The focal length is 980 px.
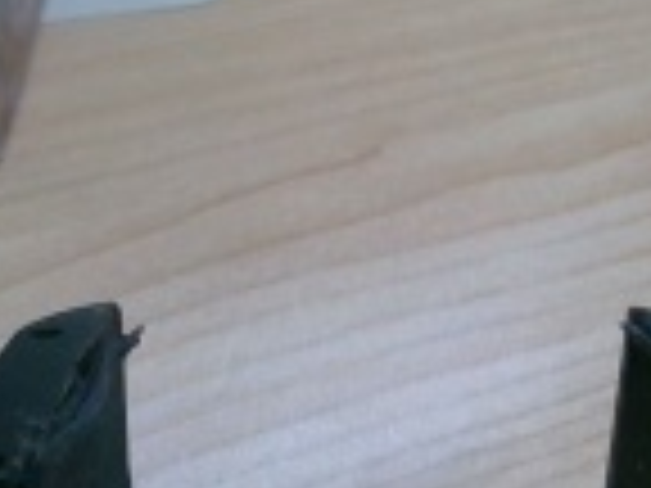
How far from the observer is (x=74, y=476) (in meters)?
0.08

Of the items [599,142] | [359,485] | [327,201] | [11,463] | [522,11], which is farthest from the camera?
[522,11]

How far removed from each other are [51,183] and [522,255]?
0.313 ft

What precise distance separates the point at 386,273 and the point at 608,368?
4.6 centimetres

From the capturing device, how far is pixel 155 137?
0.20 meters

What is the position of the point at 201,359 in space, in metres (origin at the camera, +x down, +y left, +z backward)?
(0.020, 0.022, -0.170)

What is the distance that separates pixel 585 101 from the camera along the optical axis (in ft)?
0.80

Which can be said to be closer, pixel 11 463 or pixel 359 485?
pixel 11 463

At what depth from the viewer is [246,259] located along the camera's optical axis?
187mm

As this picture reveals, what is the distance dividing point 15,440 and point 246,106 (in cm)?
15.3

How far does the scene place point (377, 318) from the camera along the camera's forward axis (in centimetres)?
18.5

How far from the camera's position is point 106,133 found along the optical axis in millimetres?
202

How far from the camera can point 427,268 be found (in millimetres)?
196

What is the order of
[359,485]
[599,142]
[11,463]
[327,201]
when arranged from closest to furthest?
[11,463], [359,485], [327,201], [599,142]

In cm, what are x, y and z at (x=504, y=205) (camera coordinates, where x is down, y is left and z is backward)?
(-0.8, -3.8, -21.3)

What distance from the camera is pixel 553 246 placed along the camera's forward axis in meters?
0.21

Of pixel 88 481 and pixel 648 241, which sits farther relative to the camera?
pixel 648 241

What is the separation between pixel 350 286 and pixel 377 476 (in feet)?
0.13

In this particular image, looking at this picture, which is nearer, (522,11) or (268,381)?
(268,381)

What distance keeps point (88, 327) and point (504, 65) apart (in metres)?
0.18

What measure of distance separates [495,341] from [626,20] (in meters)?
0.13

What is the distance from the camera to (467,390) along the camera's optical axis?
17.8cm

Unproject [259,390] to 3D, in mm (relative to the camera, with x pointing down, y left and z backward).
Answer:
(26, 11, -168)
